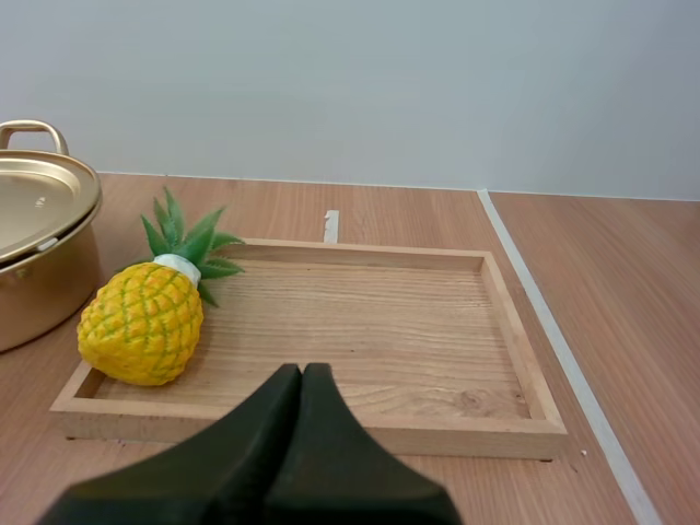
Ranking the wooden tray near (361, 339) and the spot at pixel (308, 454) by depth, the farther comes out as the wooden tray near (361, 339).
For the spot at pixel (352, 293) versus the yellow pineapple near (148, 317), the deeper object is the spot at pixel (352, 293).
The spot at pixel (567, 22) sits 36.6cm from the camera.
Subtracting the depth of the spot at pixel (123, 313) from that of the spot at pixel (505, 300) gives 8.5cm.
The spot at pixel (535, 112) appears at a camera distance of 41.8cm.
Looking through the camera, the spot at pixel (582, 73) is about 39.4cm away.
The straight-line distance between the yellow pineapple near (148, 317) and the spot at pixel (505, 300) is 22.5cm.
